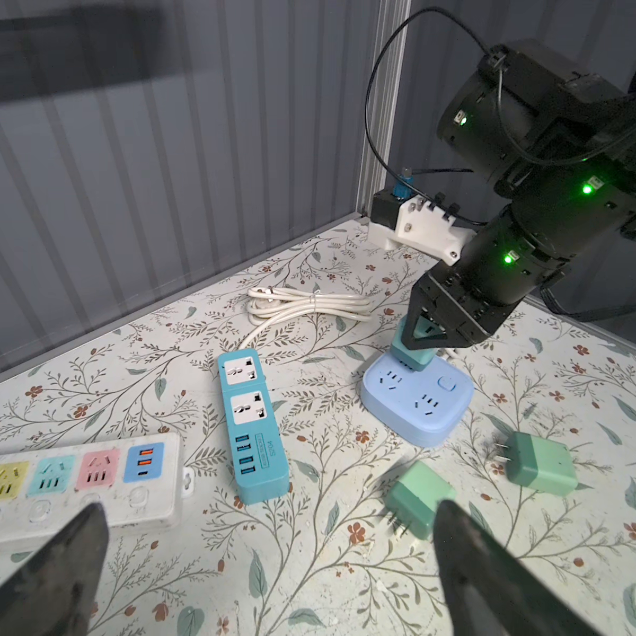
If you subtract the horizontal image position of the plug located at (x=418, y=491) from that of the blue power strip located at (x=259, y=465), measured from the left edge, is the result positive?
no

In a horizontally mirrored copy of this shot, the plug sits on which side of the blue power strip, left or right?
left

